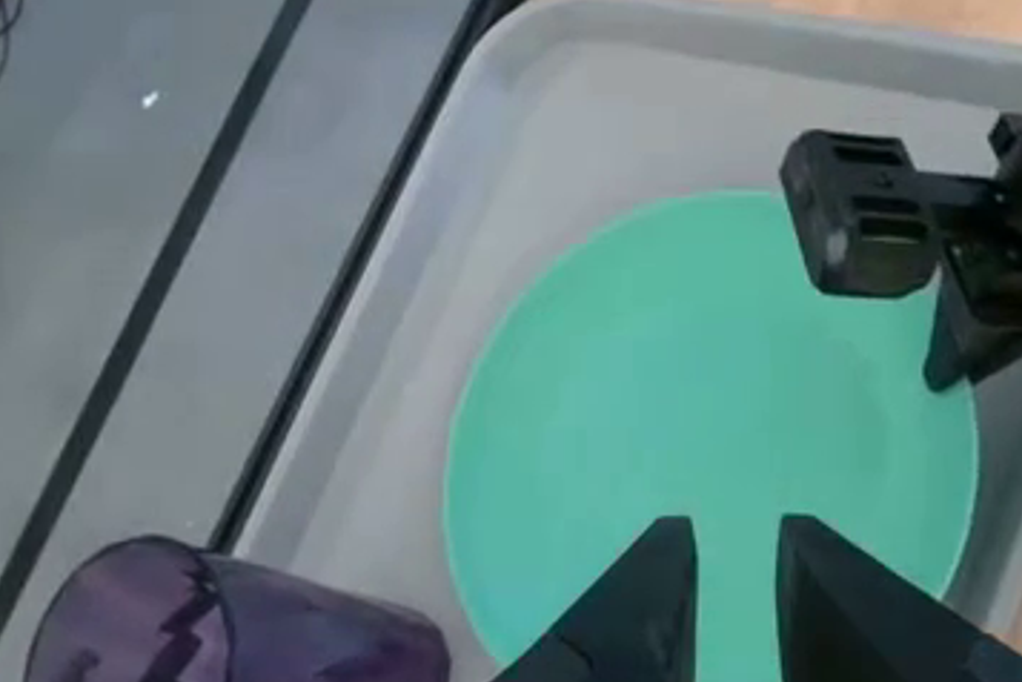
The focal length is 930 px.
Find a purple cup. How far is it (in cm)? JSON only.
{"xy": [196, 646], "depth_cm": 34.5}
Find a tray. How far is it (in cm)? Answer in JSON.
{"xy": [636, 95], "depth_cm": 49.8}
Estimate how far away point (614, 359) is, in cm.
45.5
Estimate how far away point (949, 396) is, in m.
0.368
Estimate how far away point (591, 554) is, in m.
0.434
